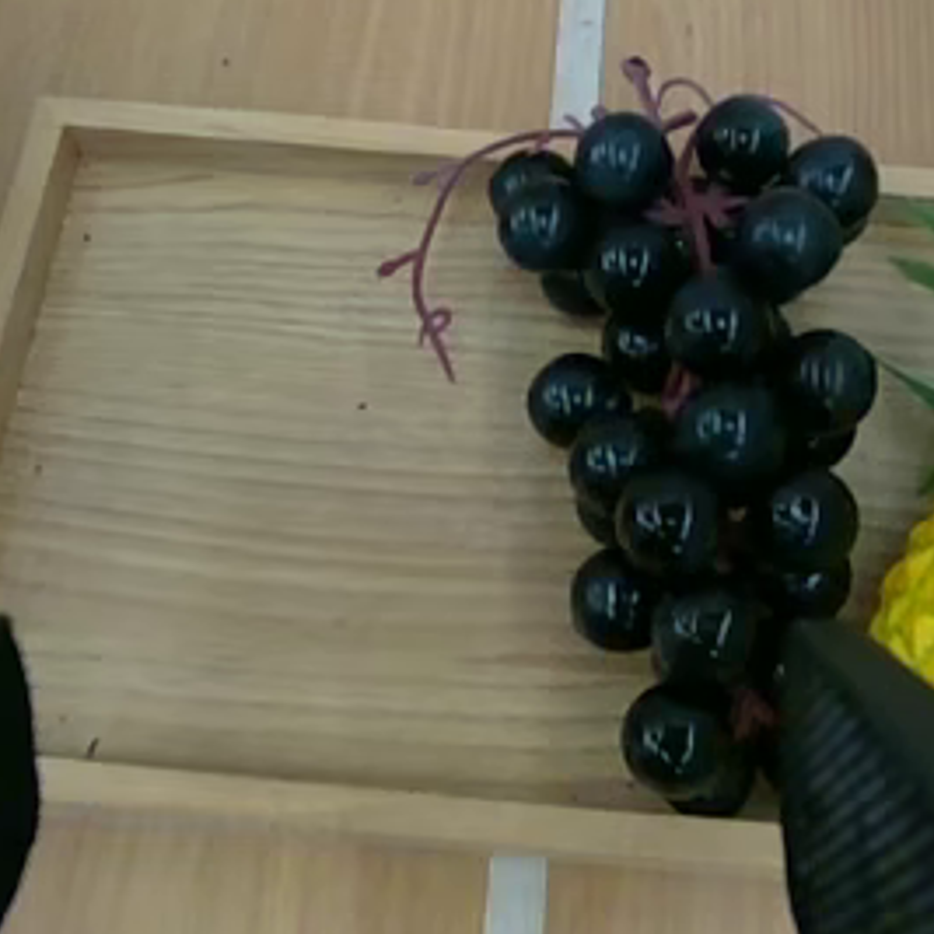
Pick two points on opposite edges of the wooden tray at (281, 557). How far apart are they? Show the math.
Actual span ≈ 15.9 cm
Opposite edges: (322, 830), (388, 126)
Apparent span = √((388 − 322)² + (830 − 126)²) = 707 px
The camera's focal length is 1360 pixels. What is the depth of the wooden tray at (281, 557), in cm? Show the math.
Distance from the camera = focal length × actual span ÷ apparent span = 1360 × 15.9 ÷ 707 = 30.6 cm
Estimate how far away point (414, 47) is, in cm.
36.8
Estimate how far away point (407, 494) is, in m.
0.303
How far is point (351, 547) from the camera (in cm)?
29.8
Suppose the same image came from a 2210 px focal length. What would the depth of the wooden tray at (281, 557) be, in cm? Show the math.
Distance from the camera = focal length × actual span ÷ apparent span = 2210 × 15.9 ÷ 707 = 49.7 cm
